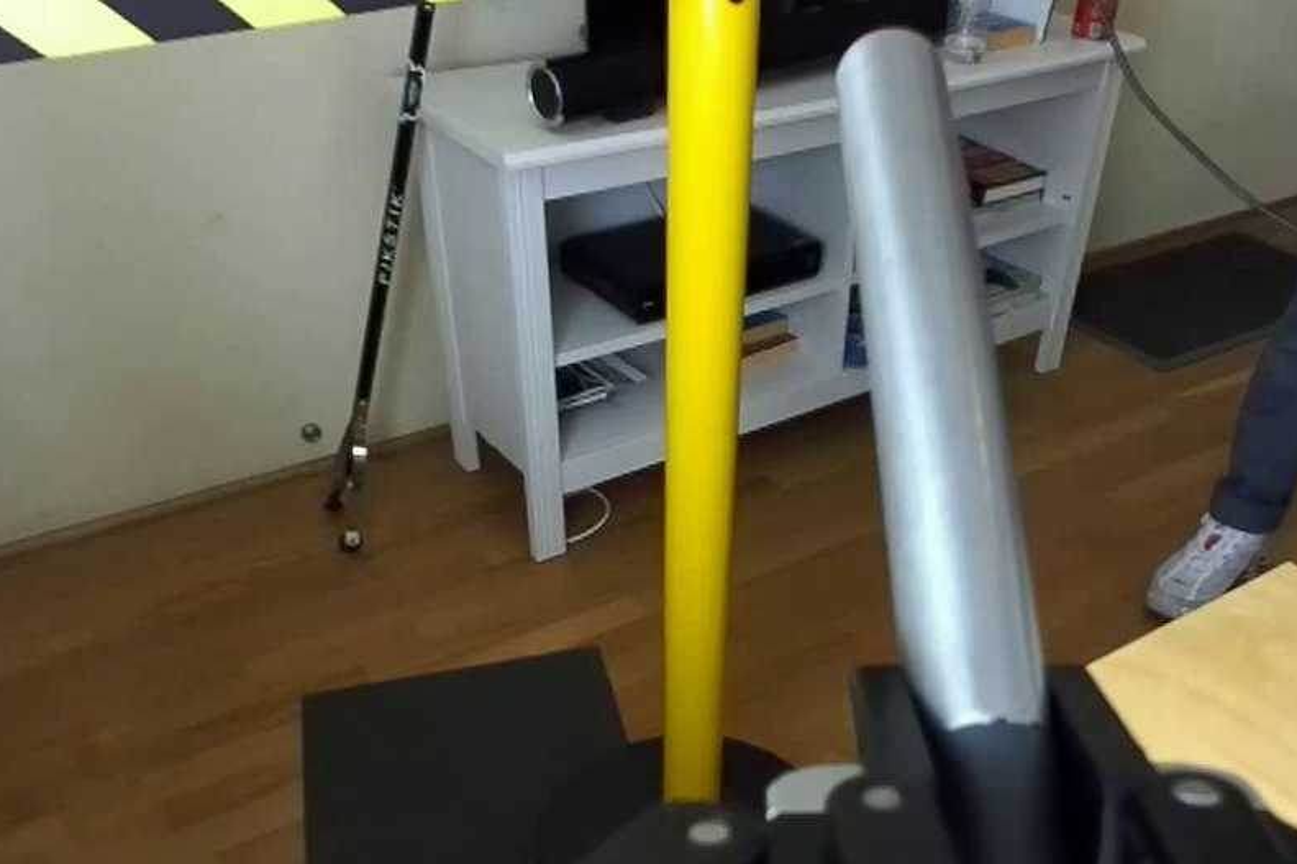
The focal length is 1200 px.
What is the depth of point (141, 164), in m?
1.598
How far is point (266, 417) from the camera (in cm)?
191.7
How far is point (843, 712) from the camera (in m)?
1.621
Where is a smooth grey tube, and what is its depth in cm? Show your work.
Pixel: (951, 505)
Endpoints: (873, 388), (996, 372)
Apparent size = sqrt((996 - 873)**2 + (388 - 372)**2) = 124 px
Actual size ~ 1.7 cm
Depth = focal length * actual size / apparent size = 1200 * 1.7 / 124 = 16.5 cm
